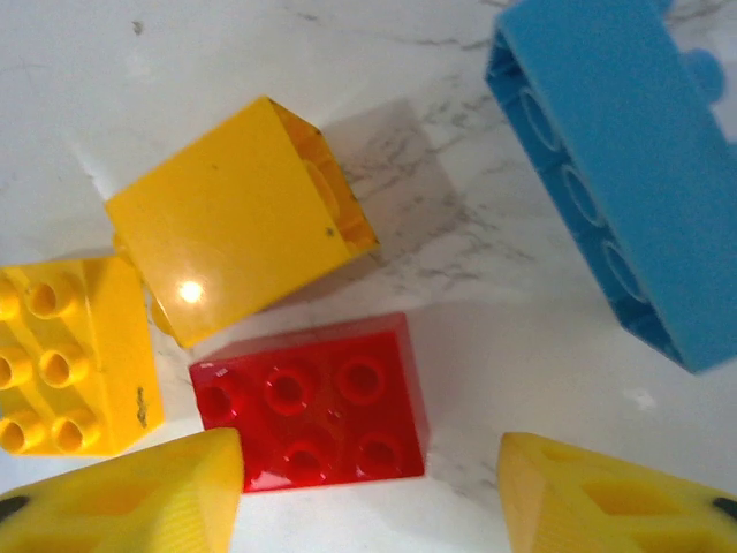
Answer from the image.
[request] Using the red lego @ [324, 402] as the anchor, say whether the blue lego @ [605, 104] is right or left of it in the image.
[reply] right
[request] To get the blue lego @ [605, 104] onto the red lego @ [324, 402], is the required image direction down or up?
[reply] down
